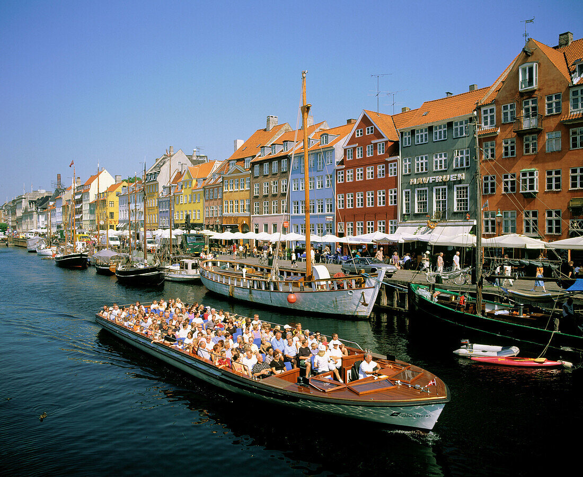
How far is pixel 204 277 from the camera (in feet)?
127

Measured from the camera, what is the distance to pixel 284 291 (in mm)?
28688

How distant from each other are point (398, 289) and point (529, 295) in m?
8.70

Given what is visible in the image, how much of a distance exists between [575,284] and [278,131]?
52837 mm

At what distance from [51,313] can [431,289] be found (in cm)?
2524

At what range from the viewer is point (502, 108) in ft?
115

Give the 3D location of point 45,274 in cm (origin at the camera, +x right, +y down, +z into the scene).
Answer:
(-2988, 438, 5409)

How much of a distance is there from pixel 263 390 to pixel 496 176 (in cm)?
2955

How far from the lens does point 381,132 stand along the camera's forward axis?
4406cm

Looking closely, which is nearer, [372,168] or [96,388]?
[96,388]

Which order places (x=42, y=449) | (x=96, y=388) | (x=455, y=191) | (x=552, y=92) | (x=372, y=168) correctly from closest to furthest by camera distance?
(x=42, y=449) → (x=96, y=388) → (x=552, y=92) → (x=455, y=191) → (x=372, y=168)

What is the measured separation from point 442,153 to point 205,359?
3086 cm

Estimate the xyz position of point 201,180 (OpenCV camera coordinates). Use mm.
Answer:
(-15556, -10036, 76562)

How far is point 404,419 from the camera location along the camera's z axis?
1182 centimetres

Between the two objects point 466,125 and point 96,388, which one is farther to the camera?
point 466,125

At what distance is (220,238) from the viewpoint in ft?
179

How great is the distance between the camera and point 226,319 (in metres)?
20.9

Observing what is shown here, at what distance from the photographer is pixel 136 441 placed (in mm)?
12742

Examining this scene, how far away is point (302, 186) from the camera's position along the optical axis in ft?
183

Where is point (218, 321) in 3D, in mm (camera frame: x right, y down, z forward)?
(-3329, 3774, 20172)

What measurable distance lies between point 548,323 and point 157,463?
16575 millimetres

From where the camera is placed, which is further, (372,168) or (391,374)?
(372,168)

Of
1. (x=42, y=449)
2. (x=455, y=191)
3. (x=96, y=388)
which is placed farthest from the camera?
(x=455, y=191)
